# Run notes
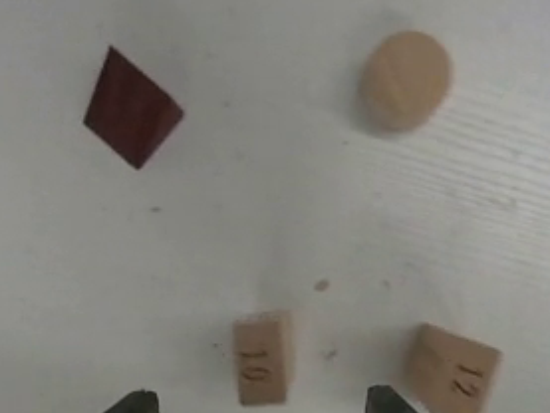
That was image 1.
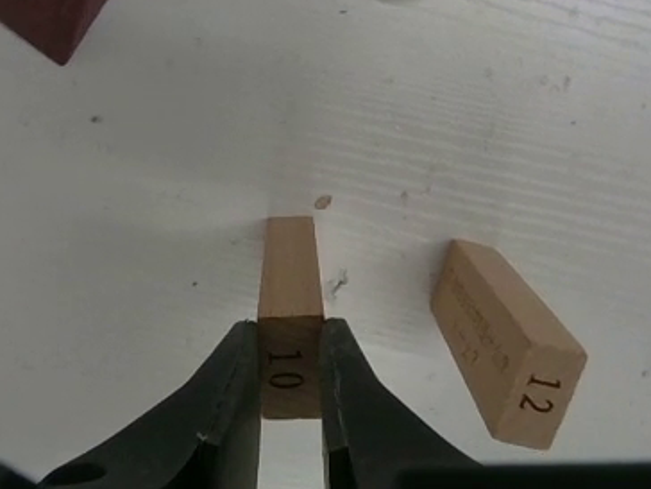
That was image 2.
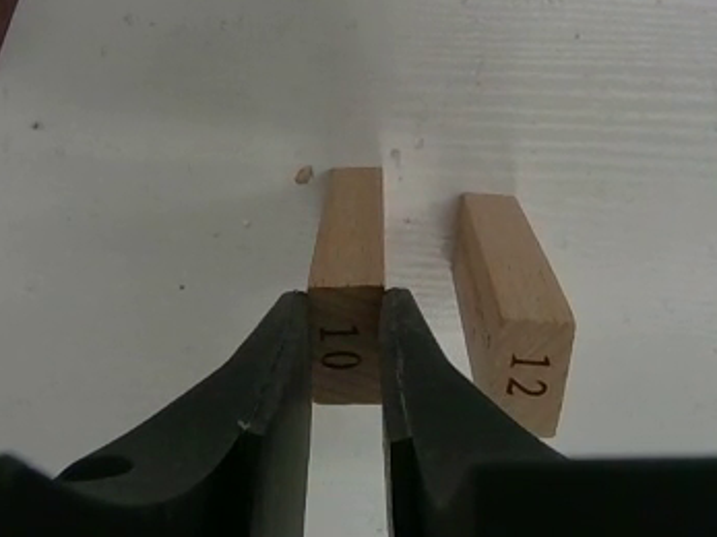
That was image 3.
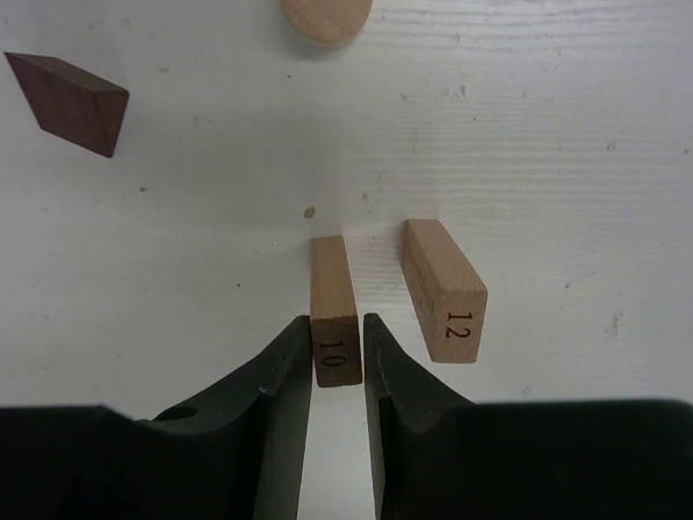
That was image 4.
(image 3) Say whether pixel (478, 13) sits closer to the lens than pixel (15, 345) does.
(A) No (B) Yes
B
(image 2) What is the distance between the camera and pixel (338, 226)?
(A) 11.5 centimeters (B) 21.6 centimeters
B
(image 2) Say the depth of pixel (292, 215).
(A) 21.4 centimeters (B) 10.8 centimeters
A
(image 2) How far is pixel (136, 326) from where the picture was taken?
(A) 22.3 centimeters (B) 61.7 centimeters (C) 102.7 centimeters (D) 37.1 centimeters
A
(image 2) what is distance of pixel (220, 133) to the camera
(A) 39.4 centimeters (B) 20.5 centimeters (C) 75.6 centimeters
B
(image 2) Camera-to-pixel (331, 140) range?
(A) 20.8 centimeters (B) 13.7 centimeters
A
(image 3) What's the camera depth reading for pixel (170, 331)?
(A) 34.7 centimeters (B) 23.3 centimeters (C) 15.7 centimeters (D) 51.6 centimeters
B
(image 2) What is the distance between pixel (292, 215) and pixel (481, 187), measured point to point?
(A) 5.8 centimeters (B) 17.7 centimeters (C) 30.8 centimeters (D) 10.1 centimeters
A
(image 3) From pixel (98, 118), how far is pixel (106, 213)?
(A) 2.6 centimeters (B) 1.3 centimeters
A
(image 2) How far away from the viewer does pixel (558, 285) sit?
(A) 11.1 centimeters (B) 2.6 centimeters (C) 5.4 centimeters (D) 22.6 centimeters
D
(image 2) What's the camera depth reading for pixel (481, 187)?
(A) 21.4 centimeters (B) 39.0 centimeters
A
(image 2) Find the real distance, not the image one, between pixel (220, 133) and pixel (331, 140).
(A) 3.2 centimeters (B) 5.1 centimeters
A
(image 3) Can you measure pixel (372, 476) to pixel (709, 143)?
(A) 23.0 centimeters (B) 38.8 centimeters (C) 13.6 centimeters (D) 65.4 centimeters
C
